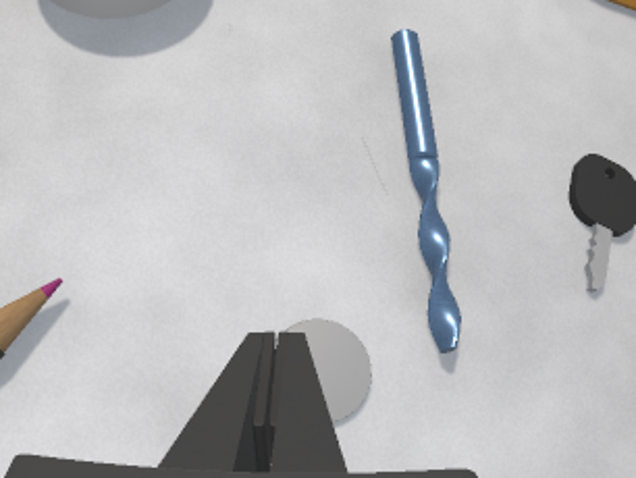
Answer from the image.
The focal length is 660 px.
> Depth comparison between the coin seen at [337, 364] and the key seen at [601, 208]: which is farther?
The key.
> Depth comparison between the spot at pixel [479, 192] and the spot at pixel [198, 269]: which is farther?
The spot at pixel [479, 192].
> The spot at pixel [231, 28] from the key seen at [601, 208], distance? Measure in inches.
4.6 inches.
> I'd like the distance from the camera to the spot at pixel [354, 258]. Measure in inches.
6.2 inches.
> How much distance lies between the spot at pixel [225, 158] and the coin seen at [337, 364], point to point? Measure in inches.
2.2 inches.
